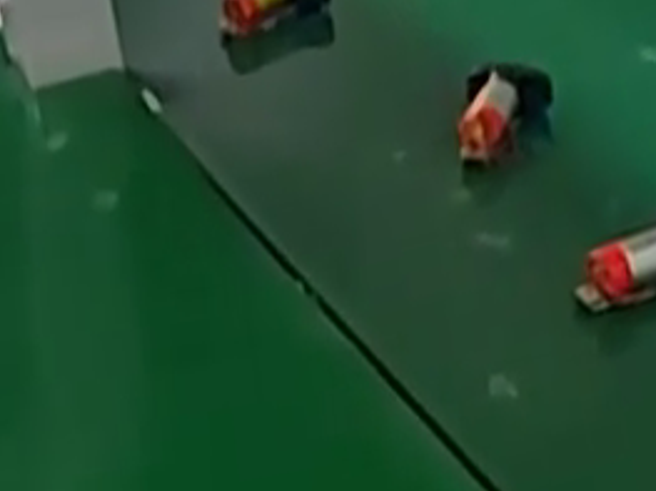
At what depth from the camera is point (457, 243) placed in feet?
2.251

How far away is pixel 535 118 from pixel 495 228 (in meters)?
0.054

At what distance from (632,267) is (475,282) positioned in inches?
6.13

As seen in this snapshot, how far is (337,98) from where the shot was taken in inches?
31.24

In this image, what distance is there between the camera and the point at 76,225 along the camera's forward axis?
0.612 meters

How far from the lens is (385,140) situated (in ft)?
2.655

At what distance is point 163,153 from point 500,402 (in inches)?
7.37

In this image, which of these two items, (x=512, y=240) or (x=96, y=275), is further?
(x=512, y=240)

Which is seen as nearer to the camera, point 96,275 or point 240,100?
point 96,275

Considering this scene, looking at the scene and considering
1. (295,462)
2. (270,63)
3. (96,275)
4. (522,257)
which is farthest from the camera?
(270,63)

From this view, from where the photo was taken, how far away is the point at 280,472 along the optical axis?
0.478 meters

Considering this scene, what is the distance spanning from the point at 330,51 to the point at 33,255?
0.215 metres

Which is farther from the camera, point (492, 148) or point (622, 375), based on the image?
point (492, 148)

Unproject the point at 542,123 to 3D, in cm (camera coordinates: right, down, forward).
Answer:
(8.3, -4.7, 65.6)

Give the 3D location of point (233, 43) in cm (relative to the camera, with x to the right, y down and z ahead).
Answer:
(-4.2, -8.9, 75.0)

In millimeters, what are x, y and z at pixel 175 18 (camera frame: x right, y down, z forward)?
(-84, -125, 941)

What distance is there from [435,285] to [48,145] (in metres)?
0.167

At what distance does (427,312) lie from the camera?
0.698 m

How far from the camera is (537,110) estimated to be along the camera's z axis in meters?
0.650

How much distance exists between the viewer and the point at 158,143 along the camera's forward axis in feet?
2.102

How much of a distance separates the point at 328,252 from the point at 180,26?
0.672 feet

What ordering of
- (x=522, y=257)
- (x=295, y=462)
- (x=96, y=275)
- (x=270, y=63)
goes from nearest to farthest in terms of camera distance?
1. (x=295, y=462)
2. (x=96, y=275)
3. (x=522, y=257)
4. (x=270, y=63)

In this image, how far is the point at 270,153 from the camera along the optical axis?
2.618 feet
